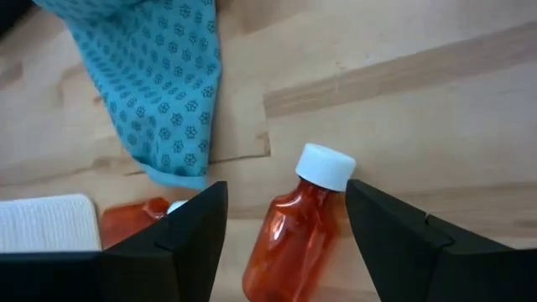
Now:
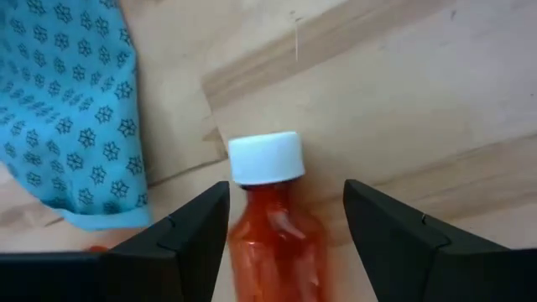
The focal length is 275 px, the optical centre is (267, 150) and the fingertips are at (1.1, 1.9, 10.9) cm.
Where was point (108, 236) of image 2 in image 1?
[174, 191]
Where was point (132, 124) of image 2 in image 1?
[208, 116]
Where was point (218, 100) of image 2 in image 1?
[272, 112]
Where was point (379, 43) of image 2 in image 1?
[396, 97]
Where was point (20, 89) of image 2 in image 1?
[134, 74]
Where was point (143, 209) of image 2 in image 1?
[202, 177]
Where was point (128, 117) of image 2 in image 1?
[207, 111]
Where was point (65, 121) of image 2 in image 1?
[164, 104]
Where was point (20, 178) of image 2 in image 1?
[123, 136]
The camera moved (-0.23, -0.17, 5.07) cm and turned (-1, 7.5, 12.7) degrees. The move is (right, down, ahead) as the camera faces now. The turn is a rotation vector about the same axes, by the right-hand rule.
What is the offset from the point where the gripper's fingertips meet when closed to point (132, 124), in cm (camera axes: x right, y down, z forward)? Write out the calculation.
Same point in image 1: (208, 116)
Lens distortion: small
Without the rotation = (208, 116) rotated by (1, -7.5, -12.7) degrees = (162, 128)
Disparity in x = 162 - 132 = 30 px
Pixels from centre = 162 - 267 = -105 px
Depth = (focal length × move right - pixels from centre × move ahead) / disparity = (275 × (-0.23) - (-105) × 5.07) / 30 = (-63.25 - (-532.35)) / 30 = 469.1 / 30 = 15.6 cm
Right of the camera = (x - centre x) × depth / focal length = (132 - 267) × 15.6 / 275 = -7.7 cm
Down from the camera = (y - centre y) × depth / focal length = (124 - 150) × 15.6 / 275 = -1.5 cm
From the fingertips = (right, down, depth) - fingertips = (-7.7, -1.5, 15.6) - (1.1, 1.9, 10.9) = (-8.8, -3.4, 4.7) cm
Is that point where the fingertips would close? no
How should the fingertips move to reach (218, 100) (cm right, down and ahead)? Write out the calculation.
Same point in image 1: (272, 112)
Lens distortion: small
Without the rotation = (272, 112) rotated by (1, -7.5, -12.7) degrees = (227, 111)
Disparity in y = 111 - 100 = 11 px
Pixels from centre = 111 - 150 = -39 px
Depth = (focal length × move down - pixels from centre × move ahead) / disparity = (275 × (-0.17) - (-39) × 5.07) / 11 = (-46.75 - (-197.73)) / 11 = 150.98 / 11 = 13.7 cm
Right of the camera = (x - centre x) × depth / focal length = (218 - 267) × 13.7 / 275 = -2.4 cm
Down from the camera = (y - centre y) × depth / focal length = (100 - 150) × 13.7 / 275 = -2.5 cm
From the fingertips = (right, down, depth) - fingertips = (-2.4, -2.5, 13.7) - (1.1, 1.9, 10.9) = (-3.5, -4.4, 2.8) cm
Is that point where the fingertips would close? no
